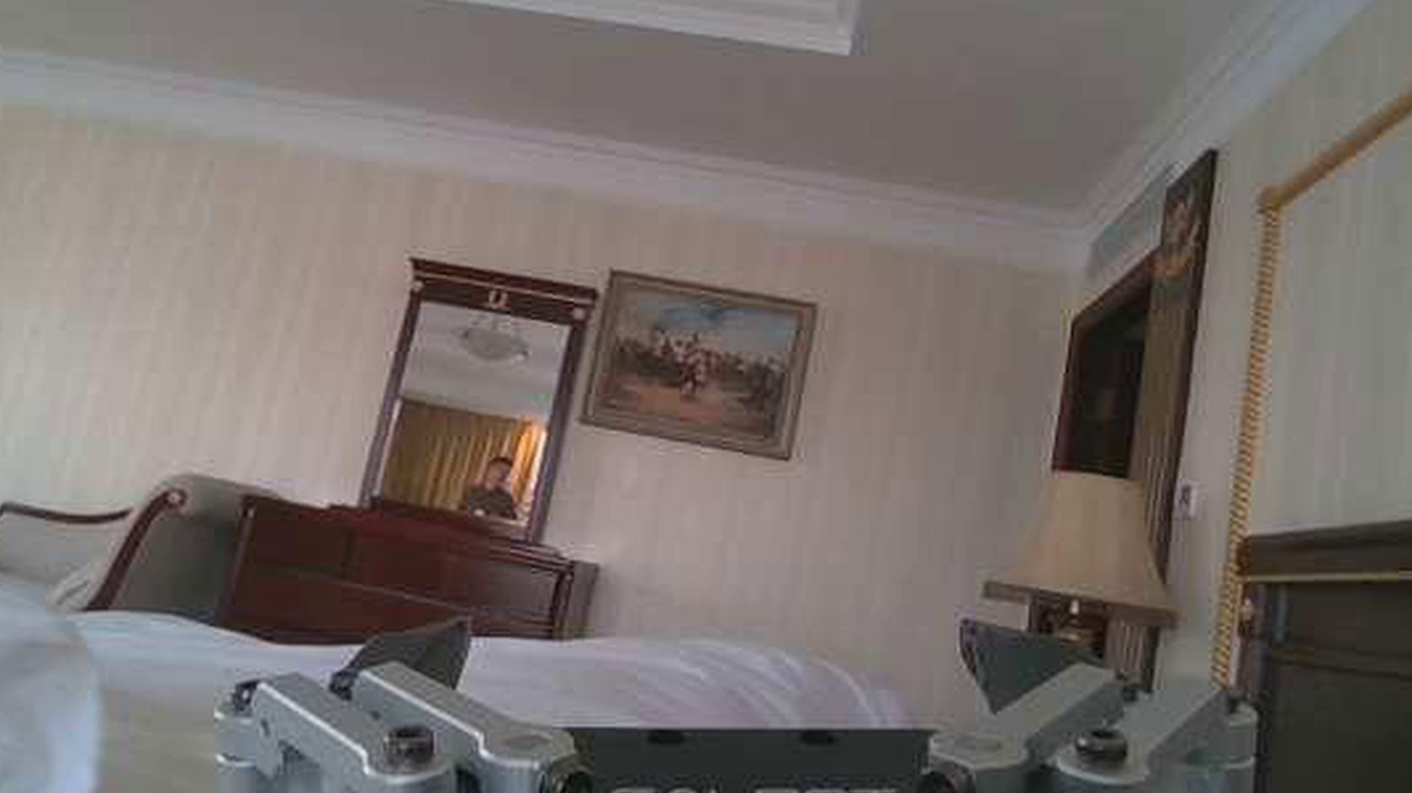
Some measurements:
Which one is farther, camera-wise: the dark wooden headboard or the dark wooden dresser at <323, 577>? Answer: the dark wooden dresser
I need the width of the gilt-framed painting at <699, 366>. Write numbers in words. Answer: eighty centimetres
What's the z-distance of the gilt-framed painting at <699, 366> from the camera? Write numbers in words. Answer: three hundred ninety-one centimetres
